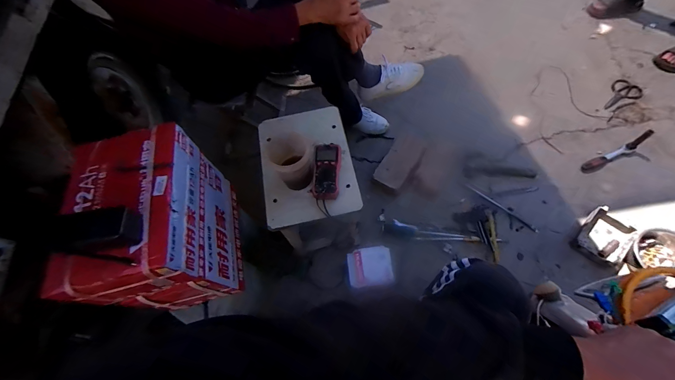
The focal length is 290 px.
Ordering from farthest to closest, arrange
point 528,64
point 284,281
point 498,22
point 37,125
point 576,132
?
1. point 498,22
2. point 528,64
3. point 576,132
4. point 284,281
5. point 37,125

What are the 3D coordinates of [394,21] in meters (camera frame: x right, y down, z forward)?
(0.303, -0.901, 1.544)

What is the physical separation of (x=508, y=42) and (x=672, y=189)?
32.87 inches

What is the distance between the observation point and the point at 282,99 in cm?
130.8

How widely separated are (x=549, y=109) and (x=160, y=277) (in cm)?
143.4

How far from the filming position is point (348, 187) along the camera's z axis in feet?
2.351

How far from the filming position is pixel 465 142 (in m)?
1.096

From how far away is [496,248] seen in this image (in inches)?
36.69

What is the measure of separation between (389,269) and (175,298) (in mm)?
610

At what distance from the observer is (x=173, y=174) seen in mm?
550

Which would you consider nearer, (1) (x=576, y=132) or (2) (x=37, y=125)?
(2) (x=37, y=125)

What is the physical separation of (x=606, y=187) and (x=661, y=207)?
180 mm

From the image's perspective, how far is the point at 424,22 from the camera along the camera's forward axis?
1.514m

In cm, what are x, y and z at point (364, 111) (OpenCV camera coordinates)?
(11.0, -31.6, 117.3)

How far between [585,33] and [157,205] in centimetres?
190.2

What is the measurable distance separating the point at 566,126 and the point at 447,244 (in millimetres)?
713

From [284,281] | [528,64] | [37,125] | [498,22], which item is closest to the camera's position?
[37,125]

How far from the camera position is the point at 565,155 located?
1.076 meters

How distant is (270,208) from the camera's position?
707 mm

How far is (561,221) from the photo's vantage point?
962 millimetres

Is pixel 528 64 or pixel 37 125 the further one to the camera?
pixel 528 64

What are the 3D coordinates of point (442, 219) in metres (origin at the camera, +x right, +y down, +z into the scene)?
(0.360, 0.101, 0.994)

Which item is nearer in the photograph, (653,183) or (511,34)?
(653,183)
